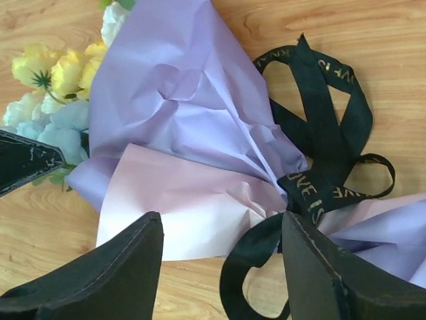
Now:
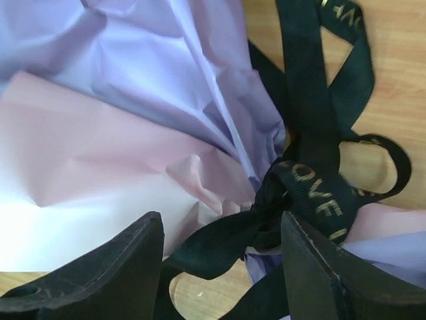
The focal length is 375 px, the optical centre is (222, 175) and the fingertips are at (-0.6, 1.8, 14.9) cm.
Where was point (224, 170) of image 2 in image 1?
[264, 190]
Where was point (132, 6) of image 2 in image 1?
[193, 94]
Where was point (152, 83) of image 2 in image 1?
[210, 140]
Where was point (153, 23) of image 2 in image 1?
[207, 102]
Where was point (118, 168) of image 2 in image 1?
[195, 193]
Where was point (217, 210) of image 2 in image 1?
[262, 215]
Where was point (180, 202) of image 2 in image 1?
[237, 211]
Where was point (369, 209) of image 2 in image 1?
[362, 204]
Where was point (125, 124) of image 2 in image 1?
[195, 169]
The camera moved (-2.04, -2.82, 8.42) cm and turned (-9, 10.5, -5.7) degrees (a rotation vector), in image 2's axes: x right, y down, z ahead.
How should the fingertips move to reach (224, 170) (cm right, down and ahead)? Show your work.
In image 1: (264, 190)
Lens distortion: small
Without the rotation = (264, 190) rotated by (9, -10.5, 5.7) degrees = (196, 132)
Shift in y = 132 − 170 = -38 px
Pixels from centre = 132 − 175 = -43 px
Depth = (focal length × move down − pixels from centre × move ahead) ÷ shift = (375 × (-2.82) − (-43) × 8.42) ÷ (-38) = (-1057.5 − (-362.06)) ÷ (-38) = -695.44 ÷ (-38) = 18.3 cm
Right of the camera = (x − centre x) × depth ÷ focal length = (224 − 222) × 18.3 ÷ 375 = 0.1 cm
Down from the camera = (y − centre y) × depth ÷ focal length = (170 − 175) × 18.3 ÷ 375 = -0.2 cm
From the fingertips = (right, down, depth) − fingertips = (0.1, -0.2, 18.3) − (-0.6, 1.8, 14.9) = (0.7, -2.0, 3.4) cm
If I closed now, would that point be between the fingertips? no
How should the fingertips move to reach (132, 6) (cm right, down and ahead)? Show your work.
In image 1: (193, 94)
Lens distortion: small
Without the rotation = (193, 94) rotated by (9, -10.5, 5.7) degrees = (131, 20)
Shift in y = 20 − 6 = 14 px
Pixels from centre = 20 − 175 = -155 px
Depth = (focal length × move down − pixels from centre × move ahead) ÷ shift = (375 × (-2.82) − (-155) × 8.42) ÷ 14 = (-1057.5 − (-1305.1)) ÷ 14 = 247.6 ÷ 14 = 17.7 cm
Right of the camera = (x − centre x) × depth ÷ focal length = (132 − 222) × 17.7 ÷ 375 = -4.2 cm
Down from the camera = (y − centre y) × depth ÷ focal length = (6 − 175) × 17.7 ÷ 375 = -8.0 cm
From the fingertips = (right, down, depth) − fingertips = (-4.2, -8.0, 17.7) − (-0.6, 1.8, 14.9) = (-3.6, -9.8, 2.8) cm
If I closed now, would that point be between the fingertips? no
